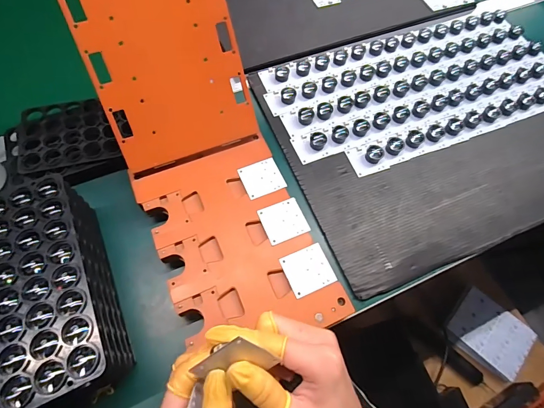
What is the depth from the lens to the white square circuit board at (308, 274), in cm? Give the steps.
Opposite edges: (287, 279), (328, 261)
Physical size across the view ~ 4.8 cm
Size in pixels = sqrt((328 - 287)**2 + (279 - 261)**2) = 45 px
Focal length ~ 340 px
Depth = focal length * physical size / size in pixels = 340 * 4.8 / 45 = 36.3 cm
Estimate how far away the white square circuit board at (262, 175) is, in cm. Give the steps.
Opposite edges: (243, 186), (280, 172)
Physical size across the view ~ 4.8 cm
Size in pixels = sqrt((280 - 243)**2 + (186 - 172)**2) = 40 px
Depth = focal length * physical size / size in pixels = 340 * 4.8 / 40 = 40.8 cm
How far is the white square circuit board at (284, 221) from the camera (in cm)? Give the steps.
Opposite edges: (263, 229), (303, 213)
Physical size across the view ~ 4.8 cm
Size in pixels = sqrt((303 - 263)**2 + (229 - 213)**2) = 43 px
Depth = focal length * physical size / size in pixels = 340 * 4.8 / 43 = 38.0 cm
